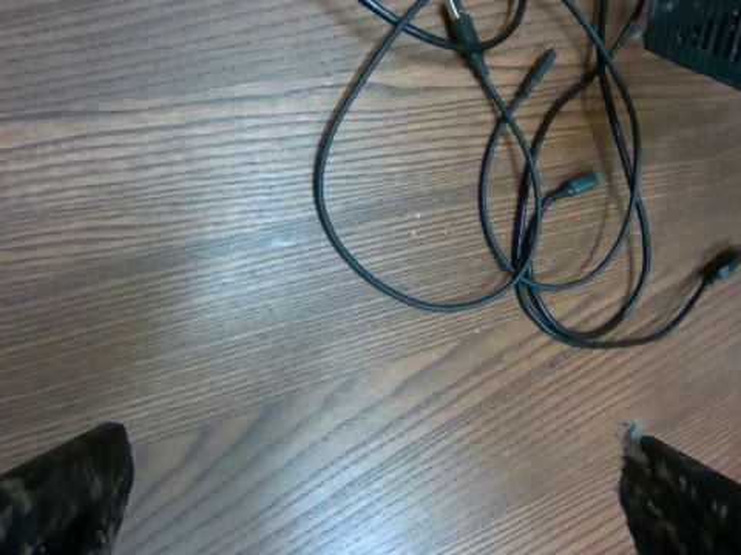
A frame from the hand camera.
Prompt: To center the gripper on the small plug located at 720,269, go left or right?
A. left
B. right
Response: B.

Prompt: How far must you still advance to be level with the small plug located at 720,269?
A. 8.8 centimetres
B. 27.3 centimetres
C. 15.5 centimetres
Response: B.

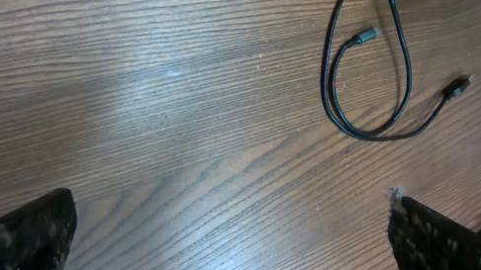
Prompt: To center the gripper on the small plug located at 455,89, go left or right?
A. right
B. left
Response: A.

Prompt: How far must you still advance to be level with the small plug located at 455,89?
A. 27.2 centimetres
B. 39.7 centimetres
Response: A.

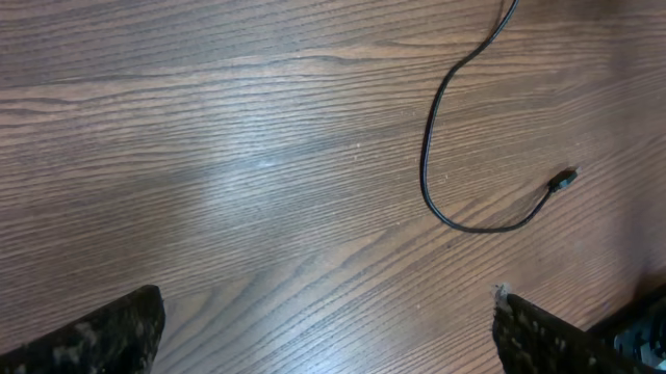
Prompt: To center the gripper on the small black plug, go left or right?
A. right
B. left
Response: A.

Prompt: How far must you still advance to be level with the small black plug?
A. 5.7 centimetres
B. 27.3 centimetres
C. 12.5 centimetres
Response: B.

